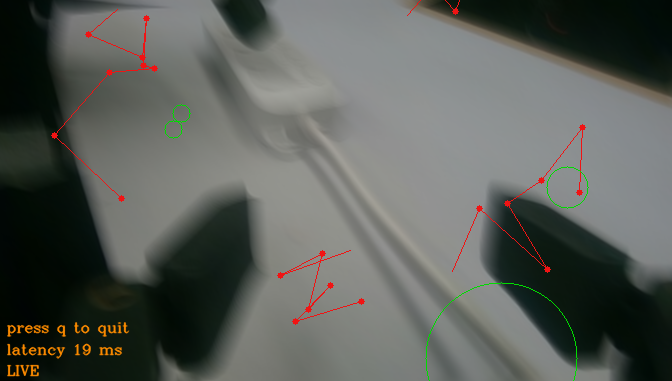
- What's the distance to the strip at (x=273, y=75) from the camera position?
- Looks like 28.2cm.
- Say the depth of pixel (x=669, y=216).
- 23.0cm, roughly.
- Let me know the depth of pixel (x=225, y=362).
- I'd say 14.4cm.
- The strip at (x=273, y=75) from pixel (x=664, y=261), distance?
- The distance is about 29.1cm.
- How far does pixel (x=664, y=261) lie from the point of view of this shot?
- Somewhere near 20.1cm.
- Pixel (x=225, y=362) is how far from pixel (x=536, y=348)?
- Straight line: 13.9cm.
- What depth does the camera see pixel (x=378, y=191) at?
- It's roughly 23.1cm from the lens.
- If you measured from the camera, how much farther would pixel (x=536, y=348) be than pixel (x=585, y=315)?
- 8.7cm.
